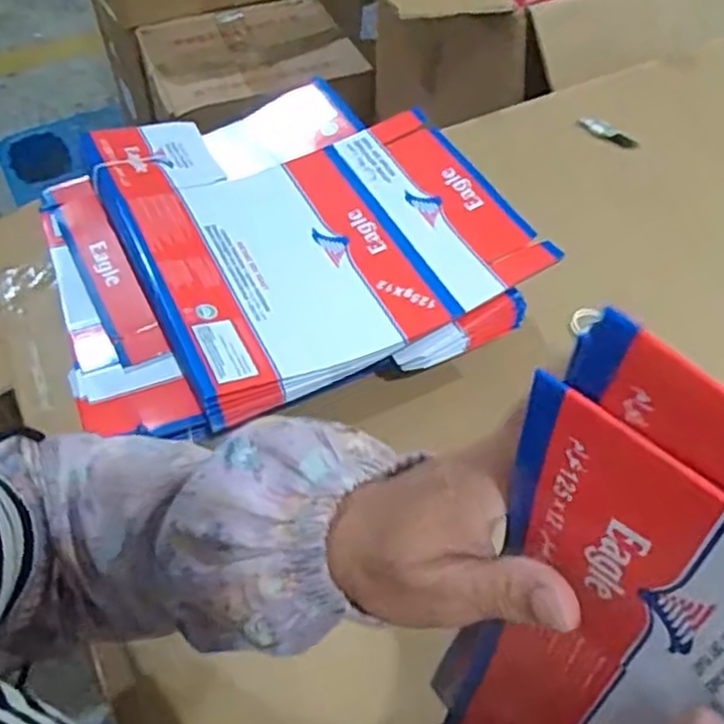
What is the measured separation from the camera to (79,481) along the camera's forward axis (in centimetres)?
36.3

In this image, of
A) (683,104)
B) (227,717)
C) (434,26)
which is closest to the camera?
(227,717)

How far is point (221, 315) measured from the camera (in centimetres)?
55.0

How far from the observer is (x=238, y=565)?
308 mm

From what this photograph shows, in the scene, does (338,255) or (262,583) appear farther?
(338,255)

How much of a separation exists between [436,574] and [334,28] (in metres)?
1.38

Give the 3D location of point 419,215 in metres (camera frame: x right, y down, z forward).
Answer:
(0.049, -0.124, 0.634)

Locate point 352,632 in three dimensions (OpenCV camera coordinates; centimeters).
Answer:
(-0.6, 17.4, 48.1)

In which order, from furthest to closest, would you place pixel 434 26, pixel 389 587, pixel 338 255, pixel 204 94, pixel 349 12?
pixel 349 12 > pixel 204 94 > pixel 434 26 > pixel 338 255 > pixel 389 587

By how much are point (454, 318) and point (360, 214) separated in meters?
0.13

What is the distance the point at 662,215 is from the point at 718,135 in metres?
0.10

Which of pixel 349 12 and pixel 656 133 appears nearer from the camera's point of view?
pixel 656 133

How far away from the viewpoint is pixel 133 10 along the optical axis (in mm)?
1482

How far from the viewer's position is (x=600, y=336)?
0.572 feet

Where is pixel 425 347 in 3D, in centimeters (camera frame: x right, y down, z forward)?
(4.8, -1.1, 56.4)

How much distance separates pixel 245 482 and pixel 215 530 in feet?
0.08

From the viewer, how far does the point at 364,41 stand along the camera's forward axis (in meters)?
1.74

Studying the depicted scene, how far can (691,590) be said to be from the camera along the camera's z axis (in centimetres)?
19.7

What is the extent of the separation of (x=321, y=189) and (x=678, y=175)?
0.45 meters

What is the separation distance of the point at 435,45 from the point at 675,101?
1.365 ft

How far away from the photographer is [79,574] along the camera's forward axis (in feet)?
1.17

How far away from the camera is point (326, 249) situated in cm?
60.7

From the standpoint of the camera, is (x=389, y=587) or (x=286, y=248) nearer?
(x=389, y=587)
